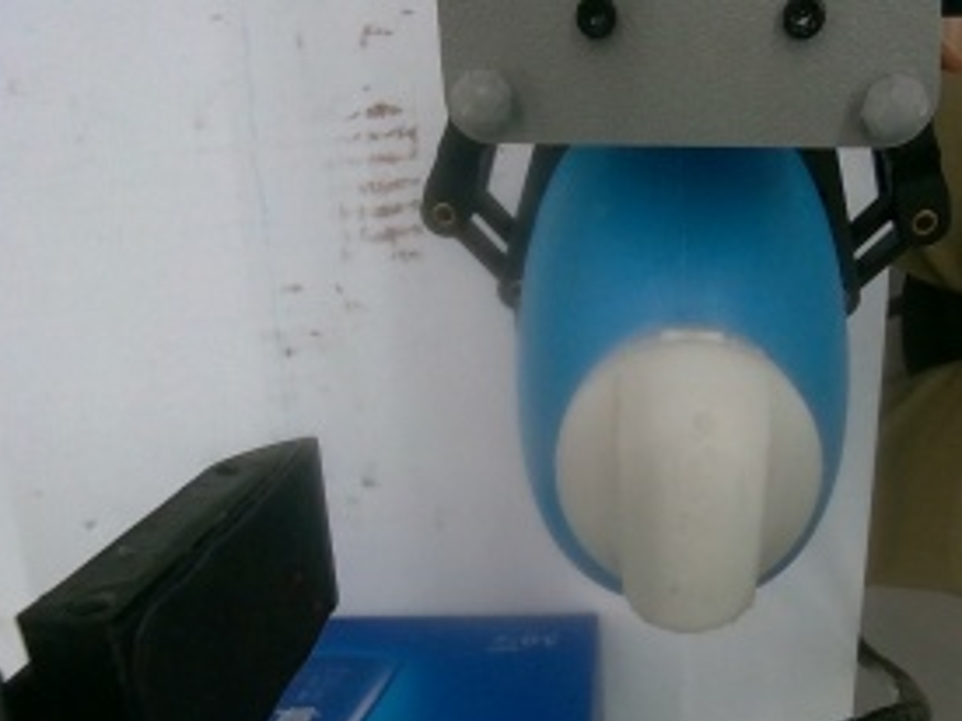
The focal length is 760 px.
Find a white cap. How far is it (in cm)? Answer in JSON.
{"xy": [687, 446], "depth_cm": 8.4}
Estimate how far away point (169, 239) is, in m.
0.37
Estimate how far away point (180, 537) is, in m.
0.07
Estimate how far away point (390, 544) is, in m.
0.40
